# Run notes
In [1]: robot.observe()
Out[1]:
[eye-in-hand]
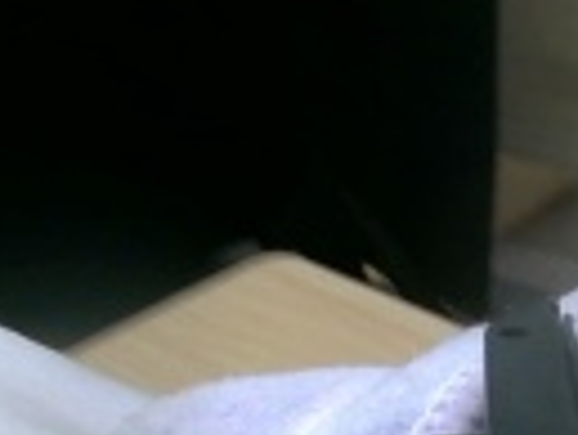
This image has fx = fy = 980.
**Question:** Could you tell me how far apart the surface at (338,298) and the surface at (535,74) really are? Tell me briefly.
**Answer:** ~1.21 m

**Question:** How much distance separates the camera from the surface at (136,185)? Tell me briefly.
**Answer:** Depth: 1.03 m.

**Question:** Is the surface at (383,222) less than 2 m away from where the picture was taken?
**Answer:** yes

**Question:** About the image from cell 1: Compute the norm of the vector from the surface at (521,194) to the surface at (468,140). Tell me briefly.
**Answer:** ~0.78 m

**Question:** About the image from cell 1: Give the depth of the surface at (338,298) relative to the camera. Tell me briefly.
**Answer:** Estimated at 0.68 m.

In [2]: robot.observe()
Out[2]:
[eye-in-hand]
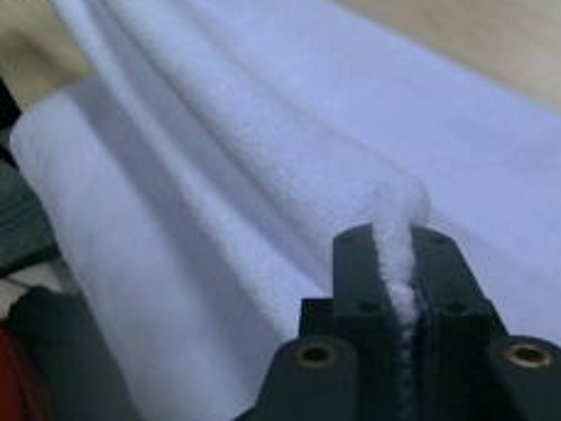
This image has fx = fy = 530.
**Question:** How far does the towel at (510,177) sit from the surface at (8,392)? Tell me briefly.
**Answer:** roughly 0.26 m

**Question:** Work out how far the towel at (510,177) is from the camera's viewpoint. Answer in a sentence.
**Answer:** The camera is 0.21 m from the towel at (510,177).

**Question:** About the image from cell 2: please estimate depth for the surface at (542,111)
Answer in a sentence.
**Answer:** It's 0.23 m away.

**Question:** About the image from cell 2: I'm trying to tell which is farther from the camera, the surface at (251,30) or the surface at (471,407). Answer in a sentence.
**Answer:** The surface at (251,30) sits farther back.

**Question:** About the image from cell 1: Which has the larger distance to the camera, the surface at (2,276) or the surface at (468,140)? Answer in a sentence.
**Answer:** The surface at (468,140) is further.

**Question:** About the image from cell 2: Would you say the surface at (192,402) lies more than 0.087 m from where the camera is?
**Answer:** yes

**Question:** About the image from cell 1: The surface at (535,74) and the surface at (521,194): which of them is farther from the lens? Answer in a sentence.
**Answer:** The more distant is the surface at (521,194).

